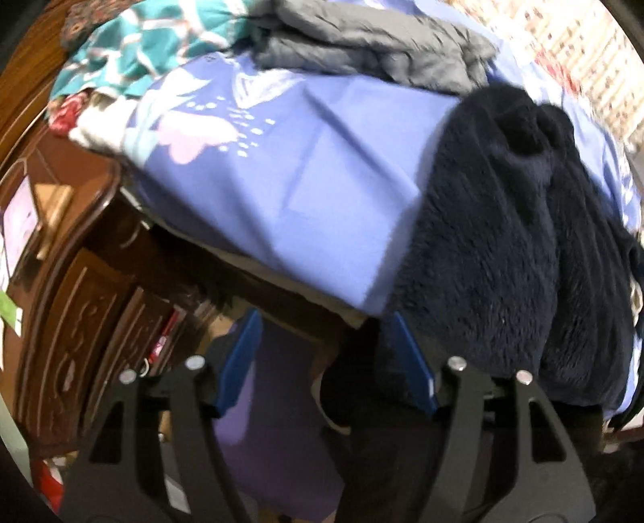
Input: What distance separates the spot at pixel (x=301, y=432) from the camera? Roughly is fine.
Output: 57 cm
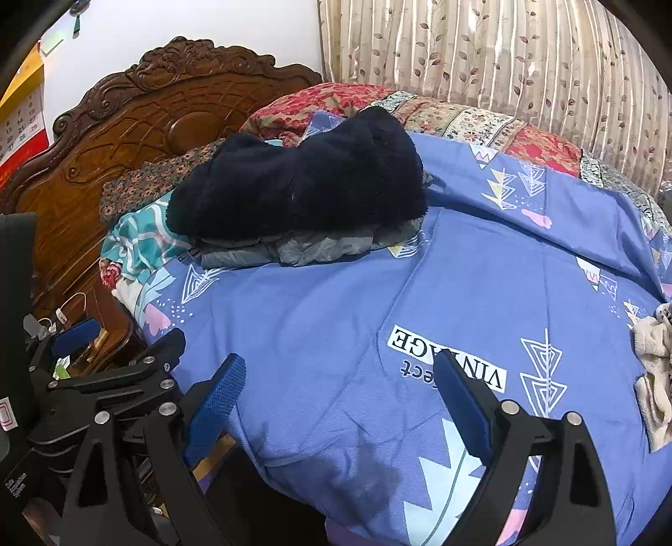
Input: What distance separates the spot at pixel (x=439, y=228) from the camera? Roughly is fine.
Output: 50 cm
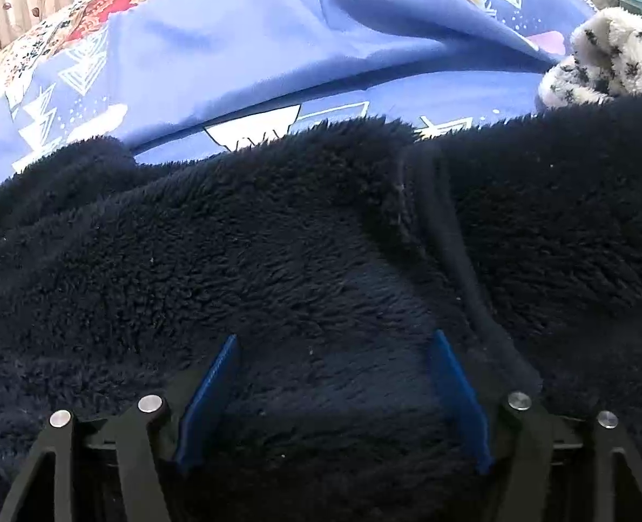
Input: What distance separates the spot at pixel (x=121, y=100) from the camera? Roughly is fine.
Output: 27 cm
